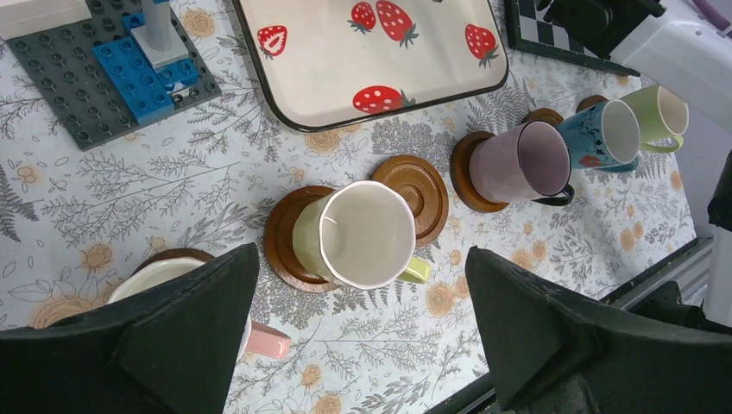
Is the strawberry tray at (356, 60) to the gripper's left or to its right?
left
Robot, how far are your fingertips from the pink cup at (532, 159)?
38.8 cm
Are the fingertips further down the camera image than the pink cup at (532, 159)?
yes
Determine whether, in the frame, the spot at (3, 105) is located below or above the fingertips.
above
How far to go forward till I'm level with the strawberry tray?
33.0 cm
